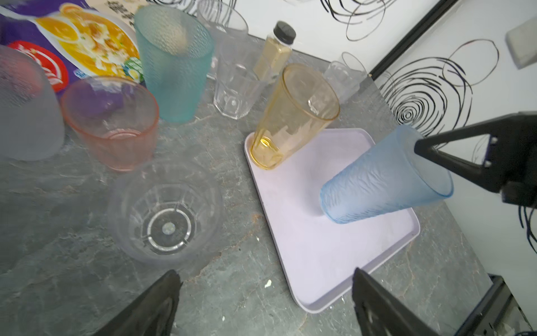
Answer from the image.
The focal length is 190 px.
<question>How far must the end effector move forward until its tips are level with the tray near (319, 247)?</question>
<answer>6.2in</answer>
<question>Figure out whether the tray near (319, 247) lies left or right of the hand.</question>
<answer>right</answer>
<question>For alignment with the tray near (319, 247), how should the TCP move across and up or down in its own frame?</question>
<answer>right 3.5in and down 6.0in</answer>
